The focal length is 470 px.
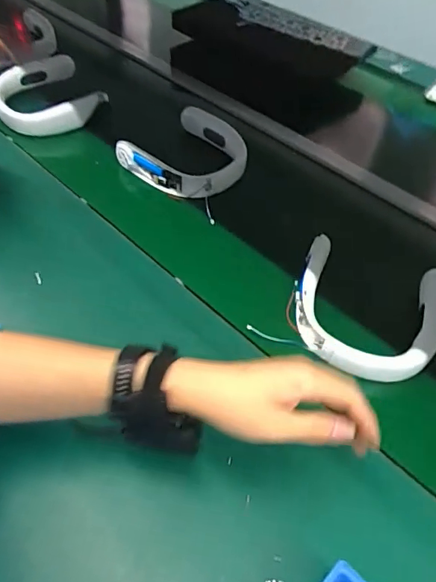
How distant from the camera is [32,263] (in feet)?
2.30

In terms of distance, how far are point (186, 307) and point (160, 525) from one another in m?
0.27

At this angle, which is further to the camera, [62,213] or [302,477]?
[62,213]

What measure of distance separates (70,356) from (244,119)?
0.76m

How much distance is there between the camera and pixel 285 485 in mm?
504

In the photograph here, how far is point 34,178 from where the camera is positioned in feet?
2.74

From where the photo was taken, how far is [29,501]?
0.49 metres

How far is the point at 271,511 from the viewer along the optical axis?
19.25 inches

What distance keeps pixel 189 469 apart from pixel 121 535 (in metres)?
0.09

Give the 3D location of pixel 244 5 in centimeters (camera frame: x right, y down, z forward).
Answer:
(6.5, -70.8, 113.5)

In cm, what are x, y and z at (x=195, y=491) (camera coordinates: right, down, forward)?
(-2.4, 21.3, 50.5)

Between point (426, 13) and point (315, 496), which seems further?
point (315, 496)

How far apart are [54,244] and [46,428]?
0.30 meters

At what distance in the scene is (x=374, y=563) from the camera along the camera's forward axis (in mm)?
471

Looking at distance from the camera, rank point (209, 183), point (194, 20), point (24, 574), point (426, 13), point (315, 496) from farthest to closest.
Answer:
point (194, 20) → point (209, 183) → point (315, 496) → point (24, 574) → point (426, 13)

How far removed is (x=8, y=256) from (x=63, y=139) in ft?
1.06

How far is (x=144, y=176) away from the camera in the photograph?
83.3 cm

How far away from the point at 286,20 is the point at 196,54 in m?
0.30

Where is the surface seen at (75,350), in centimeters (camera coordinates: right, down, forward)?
(-13.6, 5.6, 45.0)

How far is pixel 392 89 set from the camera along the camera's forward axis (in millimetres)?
1180

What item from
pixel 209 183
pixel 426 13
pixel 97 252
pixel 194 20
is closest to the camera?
pixel 426 13

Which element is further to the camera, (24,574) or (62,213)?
(62,213)

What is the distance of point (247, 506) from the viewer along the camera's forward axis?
1.617ft
